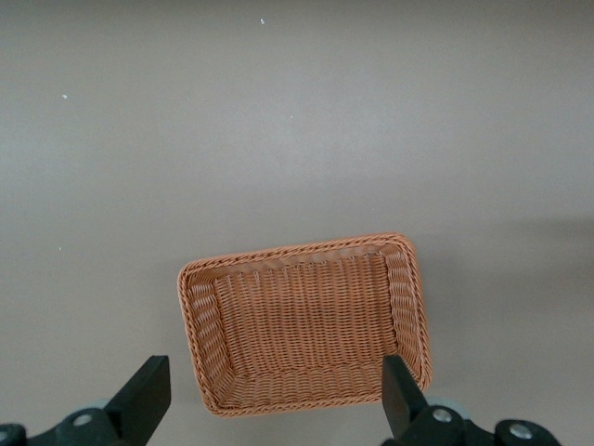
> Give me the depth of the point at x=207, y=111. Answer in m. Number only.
0.551
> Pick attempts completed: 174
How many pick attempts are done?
174 pick attempts have been completed.
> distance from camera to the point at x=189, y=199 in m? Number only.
0.568
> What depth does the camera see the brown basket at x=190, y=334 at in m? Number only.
0.524
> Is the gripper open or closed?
It is open.
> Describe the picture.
An empty rectangular brown wicker basket sits on a plain grey surface, with two black gripper fingers at the bottom of the view.
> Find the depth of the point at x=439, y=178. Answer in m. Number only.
0.541
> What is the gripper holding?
The gripper isn't holding anything.
